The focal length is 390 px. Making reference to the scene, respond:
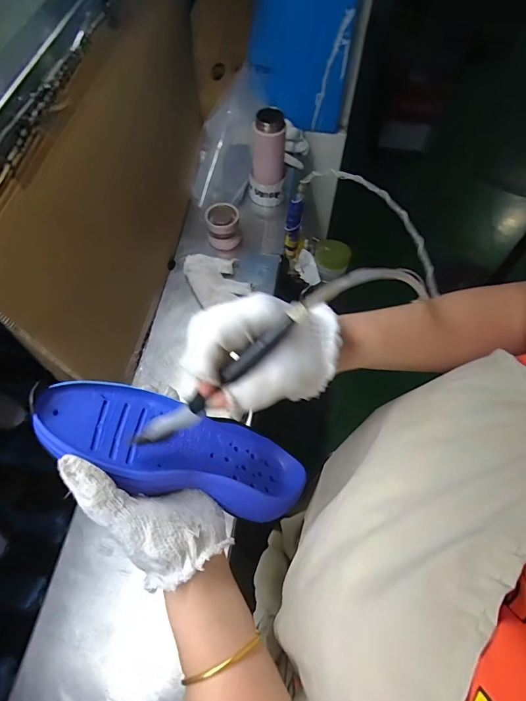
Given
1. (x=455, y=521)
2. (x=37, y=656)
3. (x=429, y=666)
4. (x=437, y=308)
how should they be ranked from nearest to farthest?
(x=429, y=666) → (x=455, y=521) → (x=437, y=308) → (x=37, y=656)

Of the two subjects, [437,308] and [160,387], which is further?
[160,387]

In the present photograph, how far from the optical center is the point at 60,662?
507mm

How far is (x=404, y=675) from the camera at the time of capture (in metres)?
0.171

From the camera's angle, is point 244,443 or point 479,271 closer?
point 244,443

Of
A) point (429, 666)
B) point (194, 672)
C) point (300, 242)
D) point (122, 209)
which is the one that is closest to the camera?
point (429, 666)

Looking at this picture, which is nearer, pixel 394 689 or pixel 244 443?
pixel 394 689

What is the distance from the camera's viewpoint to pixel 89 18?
1.530 feet

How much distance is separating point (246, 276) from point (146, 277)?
19.2 cm

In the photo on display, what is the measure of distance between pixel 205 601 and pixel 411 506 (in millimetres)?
162

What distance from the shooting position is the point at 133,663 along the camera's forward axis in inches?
19.92

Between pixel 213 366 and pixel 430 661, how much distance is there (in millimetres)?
191

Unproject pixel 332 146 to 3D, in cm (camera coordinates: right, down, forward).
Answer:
(18.4, -54.1, 104.5)

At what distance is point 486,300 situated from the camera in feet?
1.136

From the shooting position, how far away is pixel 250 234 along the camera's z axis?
2.830 ft

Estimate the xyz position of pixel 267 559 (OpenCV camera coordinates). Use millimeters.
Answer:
(5, 229, 432)

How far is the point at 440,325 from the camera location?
331 mm

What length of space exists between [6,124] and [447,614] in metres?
0.482

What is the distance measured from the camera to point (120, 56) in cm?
52.7

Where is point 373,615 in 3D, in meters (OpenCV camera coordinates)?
(0.055, 0.132, 0.196)

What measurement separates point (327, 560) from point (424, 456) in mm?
93

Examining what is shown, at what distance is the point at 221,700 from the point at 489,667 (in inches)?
7.18

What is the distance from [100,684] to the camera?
49.9 cm
